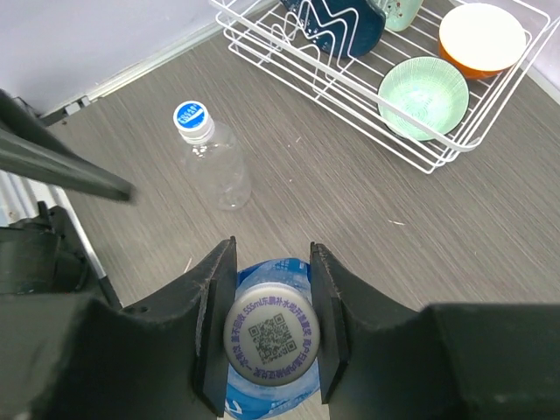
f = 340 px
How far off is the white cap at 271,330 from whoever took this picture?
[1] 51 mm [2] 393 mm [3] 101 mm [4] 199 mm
3
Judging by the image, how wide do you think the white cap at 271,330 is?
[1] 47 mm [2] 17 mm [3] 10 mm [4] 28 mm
4
